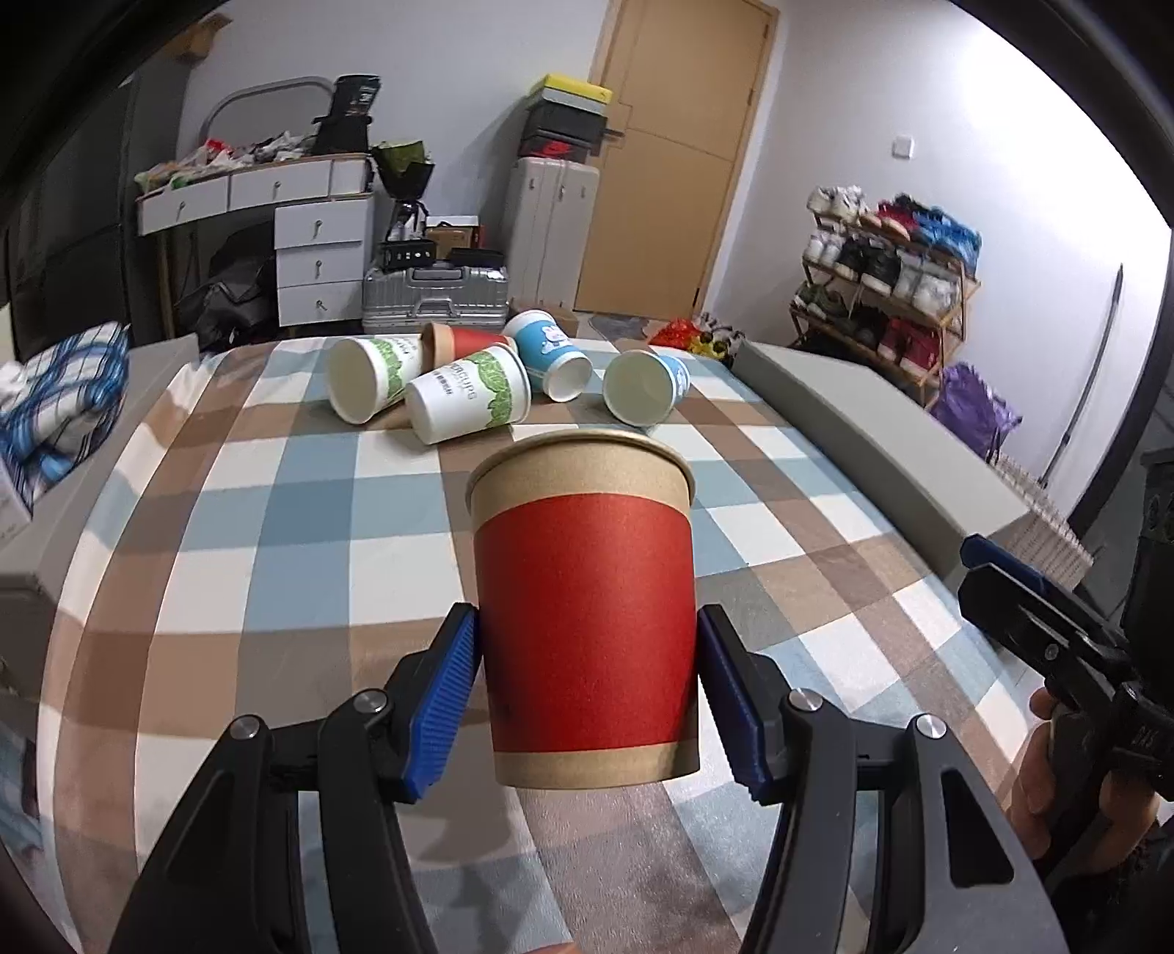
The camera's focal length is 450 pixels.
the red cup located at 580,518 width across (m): 0.05
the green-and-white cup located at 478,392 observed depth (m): 0.32
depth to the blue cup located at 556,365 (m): 0.40
